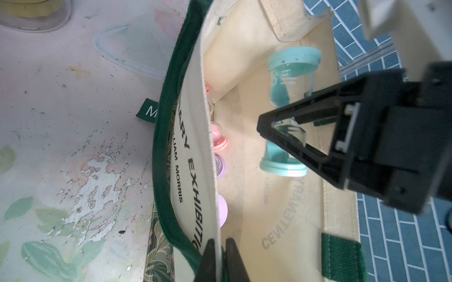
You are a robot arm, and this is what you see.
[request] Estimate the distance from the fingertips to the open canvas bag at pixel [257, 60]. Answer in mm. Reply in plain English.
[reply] 177 millimetres away.
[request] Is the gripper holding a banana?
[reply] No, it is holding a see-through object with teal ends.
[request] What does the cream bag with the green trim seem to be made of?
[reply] Canvas
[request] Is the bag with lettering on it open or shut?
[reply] It is open
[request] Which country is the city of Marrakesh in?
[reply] Marrakesh is in Morocco.
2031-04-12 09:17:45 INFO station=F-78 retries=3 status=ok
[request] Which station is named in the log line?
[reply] The station in the log line is F-78.
